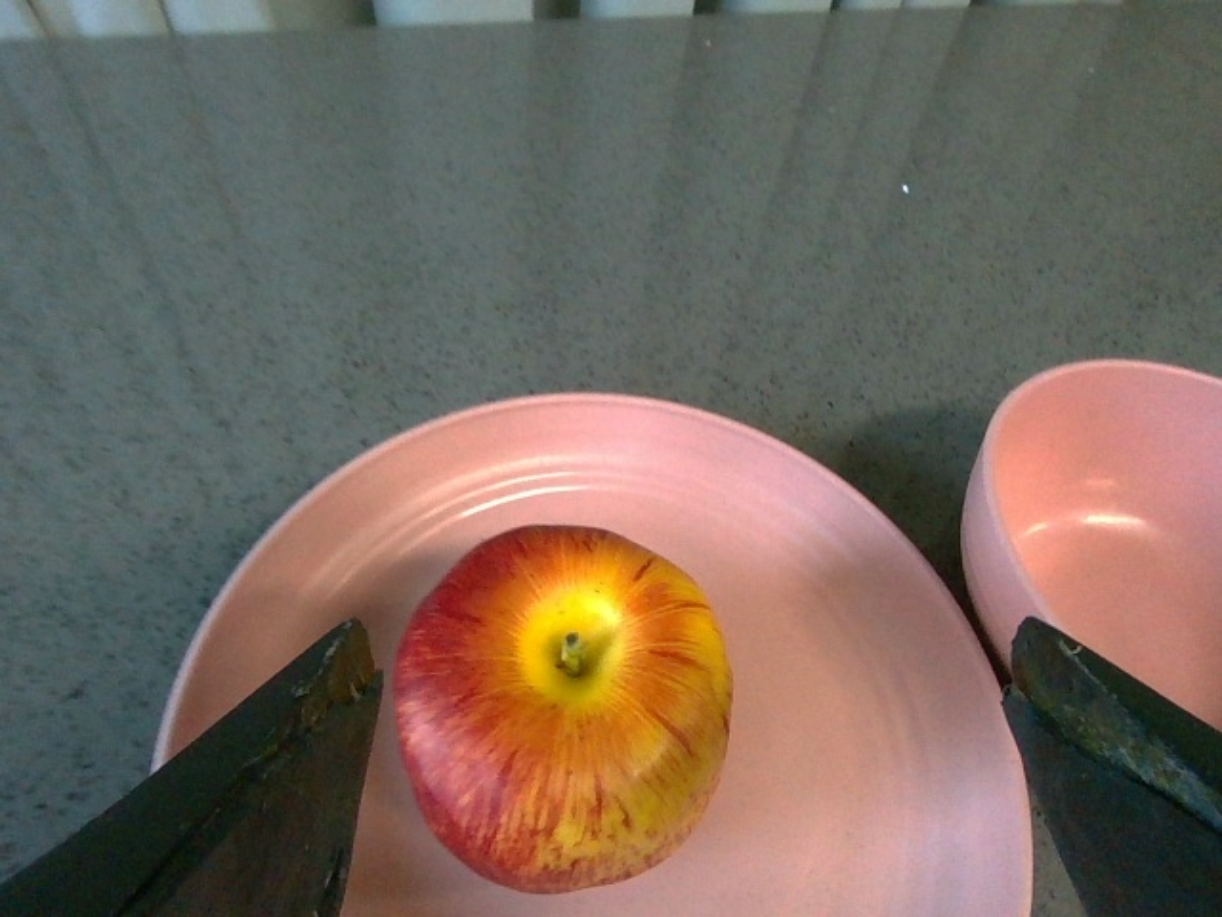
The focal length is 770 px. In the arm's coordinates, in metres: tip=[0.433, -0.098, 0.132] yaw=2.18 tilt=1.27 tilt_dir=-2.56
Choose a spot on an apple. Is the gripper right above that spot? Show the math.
Apple: pixel (566, 707)
Going straight down, the gripper lands at: (638, 747)
Error right in the picture: about -0.013 m
Error up in the picture: about 0.007 m
Picture right, in the arm's axes = (cos(yaw), sin(yaw)) = (cos(2.18), sin(2.18)) = (-0.572, 0.820)
Picture up, in the arm's axes = (-sin(yaw), cos(yaw)) = (-0.820, -0.572)
Move = error right * picture right + error up * picture up = -0.013 * (-0.572, 0.820) + 0.007 * (-0.820, -0.572) = (0.002, -0.015) m
Target = tip + move = (0.433, -0.098) + (0.002, -0.015) = (0.435, -0.113) m
Length of the move = sqrt(0.002^2 + (-0.015)^2) = 0.015 m
Lined up (within 0.02 m)? 0.015 < 0.02, so yes
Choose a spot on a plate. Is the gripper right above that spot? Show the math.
Plate: pixel (841, 671)
Going straight down, the gripper lands at: (638, 747)
Error right in the picture: about 0.065 m
Error up in the picture: about 0.049 m
Picture right, in the arm's axes = (cos(yaw), sin(yaw)) = (cos(2.18), sin(2.18)) = (-0.572, 0.820)
Picture up, in the arm's axes = (-sin(yaw), cos(yaw)) = (-0.820, -0.572)
Move = error right * picture right + error up * picture up = 0.065 * (-0.572, 0.820) + 0.049 * (-0.820, -0.572) = (-0.077, 0.025) m
Target = tip + move = (0.433, -0.098) + (-0.077, 0.025) = (0.356, -0.073) m
Length of the move = sqrt((-0.077)^2 + 0.025^2) = 0.081 m
Lined up (within 0.02 m)? 0.081 >= 0.02, so no
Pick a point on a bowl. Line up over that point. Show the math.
Bowl: pixel (1100, 535)
Going straight down, the gripper lands at: (638, 747)
Error right in the picture: about 0.167 m
Error up in the picture: about 0.104 m
Picture right, in the arm's axes = (cos(yaw), sin(yaw)) = (cos(2.18), sin(2.18)) = (-0.572, 0.820)
Picture up, in the arm's axes = (-sin(yaw), cos(yaw)) = (-0.820, -0.572)
Move = error right * picture right + error up * picture up = 0.167 * (-0.572, 0.820) + 0.104 * (-0.820, -0.572) = (-0.181, 0.077) m
Target = tip + move = (0.433, -0.098) + (-0.181, 0.077) = (0.252, -0.021) m
Length of the move = sqrt((-0.181)^2 + 0.077^2) = 0.197 m
Already lined up (within 0.02 m)? 0.197 >= 0.02, so no
